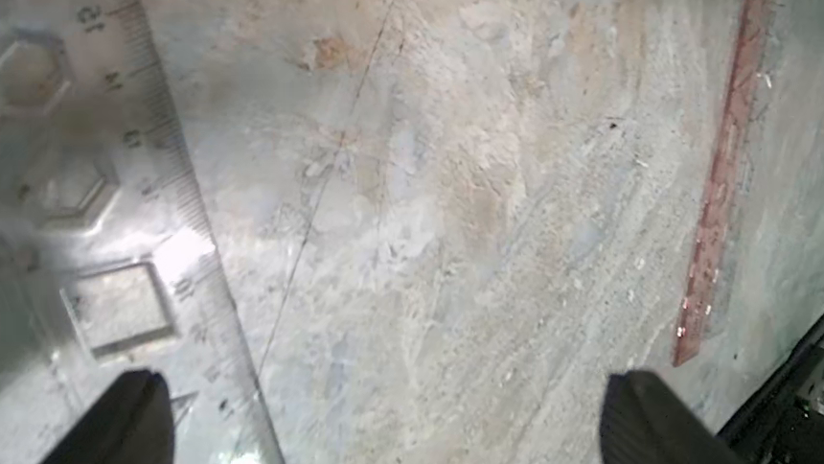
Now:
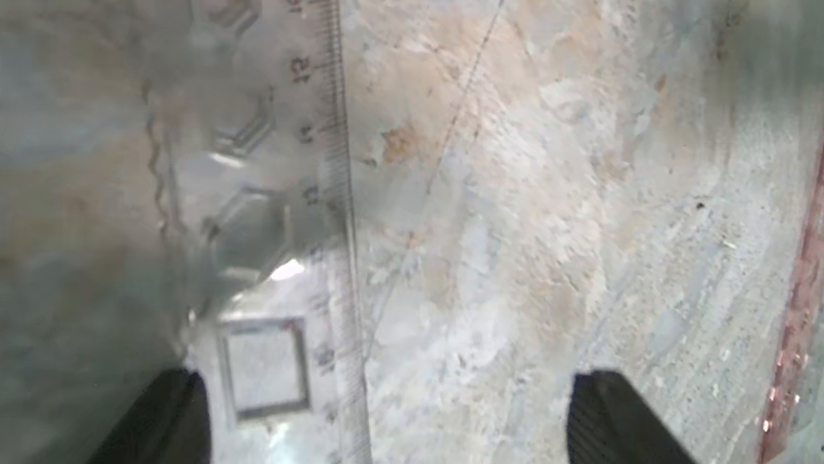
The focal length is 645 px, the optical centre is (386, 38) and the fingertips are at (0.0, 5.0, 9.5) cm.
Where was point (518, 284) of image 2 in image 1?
[443, 186]
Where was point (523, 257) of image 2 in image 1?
[447, 161]
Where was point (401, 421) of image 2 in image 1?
[338, 300]
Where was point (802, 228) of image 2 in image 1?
[711, 153]
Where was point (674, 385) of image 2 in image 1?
[591, 288]
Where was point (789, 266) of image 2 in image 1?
[700, 188]
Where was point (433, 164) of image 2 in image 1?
[362, 72]
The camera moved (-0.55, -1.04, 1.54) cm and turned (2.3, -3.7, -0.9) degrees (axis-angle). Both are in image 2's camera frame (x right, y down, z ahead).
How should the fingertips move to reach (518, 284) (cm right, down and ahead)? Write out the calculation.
Match in image 1: (443, 186)
Lens distortion: small
With the camera's turn undone = (443, 186) rotated by (-2.3, 3.7, 0.9) degrees = (483, 216)
Disparity in y = 216 - 284 = -68 px
Pixels from centre = 216 - 38 = 178 px
Depth = (focal length · move down - pixels from centre · move ahead) / disparity = (645 · (-1.04) - 178 · 1.54) / (-68) = (-670.8 - 274.12) / (-68) = -944.92 / (-68) = 13.9 cm
Right of the camera ≈ 2.8 cm
Down from the camera ≈ 5.0 cm
Offset = (right, down, depth) - fingertips = (2.8, 5.0, 13.9) - (0.0, 5.0, 9.5) = (2.8, 0.0, 4.4) cm
Would closing now pinch that exact spot? no
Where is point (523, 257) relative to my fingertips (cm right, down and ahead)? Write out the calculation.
Match in image 1: (447, 161)
Lens distortion: small, but non-square pixels can throw off triangulation
Depth by eye ≈ 14.8 cm
Right of the camera ≈ 3.1 cm
Down from the camera ≈ 4.7 cm
Offset = (right, down, depth) - fingertips = (3.1, 4.7, 14.8) - (0.0, 5.0, 9.5) = (3.1, -0.3, 5.3) cm
Would closing now pinch that exact spot? no
